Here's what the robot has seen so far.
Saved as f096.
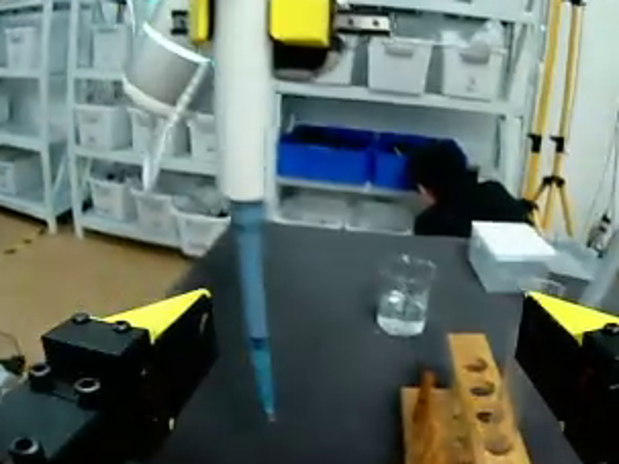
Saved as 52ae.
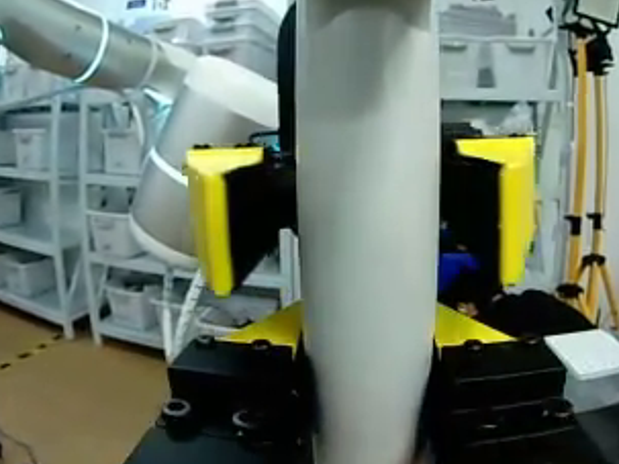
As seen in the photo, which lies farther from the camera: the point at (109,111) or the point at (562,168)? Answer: the point at (109,111)
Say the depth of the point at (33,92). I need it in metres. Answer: 2.1 m
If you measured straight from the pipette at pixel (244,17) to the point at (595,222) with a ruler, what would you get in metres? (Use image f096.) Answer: 2.8 m
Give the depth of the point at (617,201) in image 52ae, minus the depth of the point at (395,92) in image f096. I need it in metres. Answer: 0.3 m
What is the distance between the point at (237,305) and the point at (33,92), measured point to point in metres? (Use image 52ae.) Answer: 1.7 m
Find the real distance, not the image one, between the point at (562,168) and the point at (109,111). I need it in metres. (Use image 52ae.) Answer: 2.5 m
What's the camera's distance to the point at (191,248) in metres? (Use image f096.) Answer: 2.1 m
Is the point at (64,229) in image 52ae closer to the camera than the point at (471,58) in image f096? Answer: no
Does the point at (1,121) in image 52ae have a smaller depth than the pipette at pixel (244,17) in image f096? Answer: no
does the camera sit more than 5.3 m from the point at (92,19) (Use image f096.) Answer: no
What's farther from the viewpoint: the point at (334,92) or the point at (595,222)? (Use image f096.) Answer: the point at (595,222)
